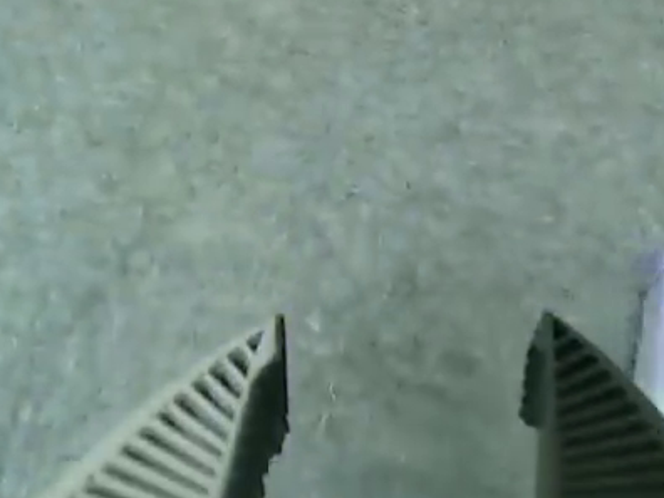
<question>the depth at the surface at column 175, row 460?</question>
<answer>Roughly 3.8 in from the viewpoint.</answer>
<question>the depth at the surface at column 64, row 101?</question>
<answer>Roughly 12.3 in from the viewpoint.</answer>
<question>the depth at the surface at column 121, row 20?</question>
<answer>Roughly 13.2 in from the viewpoint.</answer>
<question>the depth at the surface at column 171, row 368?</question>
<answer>Roughly 10.5 in from the viewpoint.</answer>
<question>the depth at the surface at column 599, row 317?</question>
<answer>Roughly 11.9 in from the viewpoint.</answer>
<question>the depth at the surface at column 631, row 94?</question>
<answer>Roughly 14.0 in from the viewpoint.</answer>
